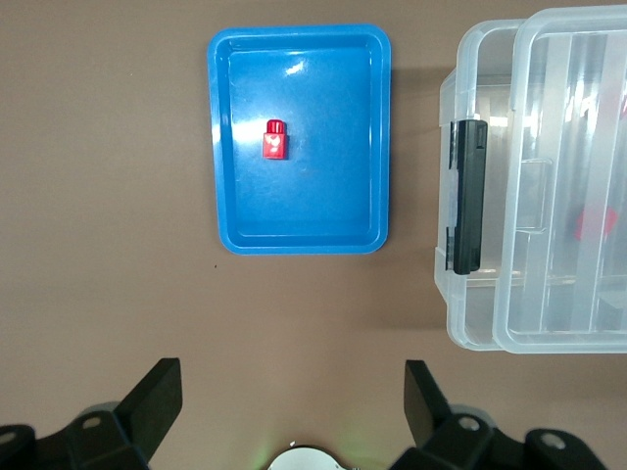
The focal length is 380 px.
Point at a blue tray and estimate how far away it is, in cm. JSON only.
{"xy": [318, 78], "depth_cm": 56.8}
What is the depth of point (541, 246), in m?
0.457
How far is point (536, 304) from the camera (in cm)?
47.6
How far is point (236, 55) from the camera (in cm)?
56.3
